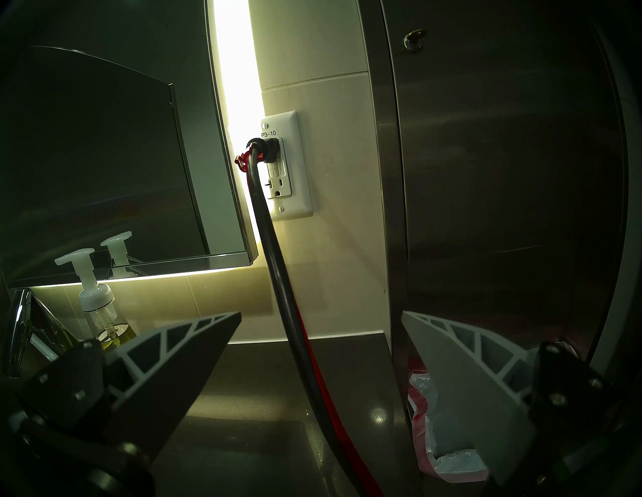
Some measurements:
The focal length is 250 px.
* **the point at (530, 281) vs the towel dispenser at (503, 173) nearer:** the towel dispenser at (503, 173)
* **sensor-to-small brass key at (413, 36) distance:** 0.222m
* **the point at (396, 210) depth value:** 0.288m
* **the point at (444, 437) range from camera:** 0.251m
